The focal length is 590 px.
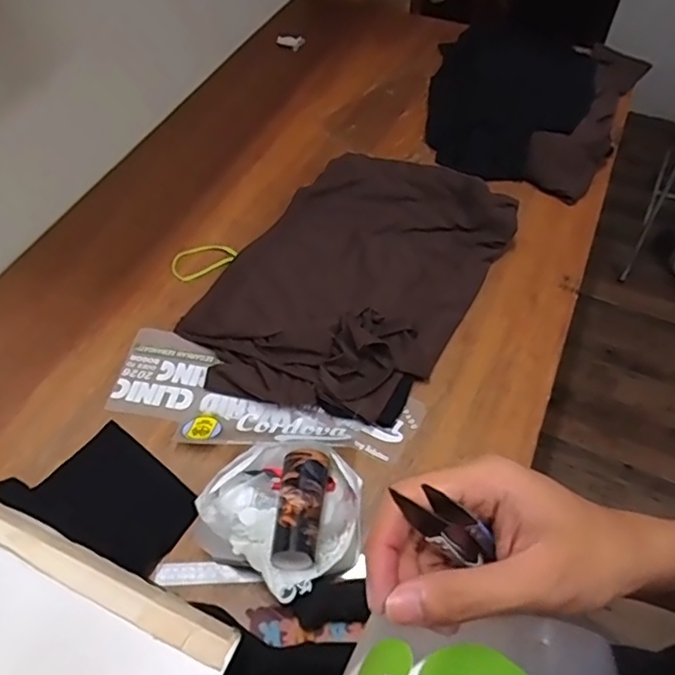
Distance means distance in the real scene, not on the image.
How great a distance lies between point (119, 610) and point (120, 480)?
0.265m

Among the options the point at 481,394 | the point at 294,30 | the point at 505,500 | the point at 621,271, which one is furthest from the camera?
the point at 621,271

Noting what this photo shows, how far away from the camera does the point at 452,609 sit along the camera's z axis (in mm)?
236

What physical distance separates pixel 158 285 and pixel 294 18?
2.890 ft

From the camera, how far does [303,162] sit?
1.189 metres

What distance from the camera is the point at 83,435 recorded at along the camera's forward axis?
82.7 centimetres

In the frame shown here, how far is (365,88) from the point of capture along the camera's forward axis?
1291 millimetres

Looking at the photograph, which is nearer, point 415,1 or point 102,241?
point 102,241

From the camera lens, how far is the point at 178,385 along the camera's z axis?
0.872 m

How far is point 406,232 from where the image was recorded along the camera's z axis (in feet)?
3.327

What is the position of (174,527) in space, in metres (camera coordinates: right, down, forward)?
(-0.206, 0.240, 0.747)

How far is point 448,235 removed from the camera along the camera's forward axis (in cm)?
100.9

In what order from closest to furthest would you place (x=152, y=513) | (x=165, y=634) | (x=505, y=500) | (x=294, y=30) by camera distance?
(x=505, y=500) → (x=165, y=634) → (x=152, y=513) → (x=294, y=30)

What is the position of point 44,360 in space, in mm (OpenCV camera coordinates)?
(-448, 35, 902)

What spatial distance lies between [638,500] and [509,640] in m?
1.560

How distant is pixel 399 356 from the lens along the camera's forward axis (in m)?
0.853

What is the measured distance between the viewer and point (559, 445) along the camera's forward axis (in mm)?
1691

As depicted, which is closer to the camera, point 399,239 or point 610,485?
point 399,239

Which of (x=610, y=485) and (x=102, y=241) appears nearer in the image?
(x=102, y=241)

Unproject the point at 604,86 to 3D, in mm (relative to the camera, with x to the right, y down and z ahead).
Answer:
(557, -524, 1232)

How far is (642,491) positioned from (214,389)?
130.7 cm

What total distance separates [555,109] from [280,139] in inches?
21.79

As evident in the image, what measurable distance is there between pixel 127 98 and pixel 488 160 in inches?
29.76
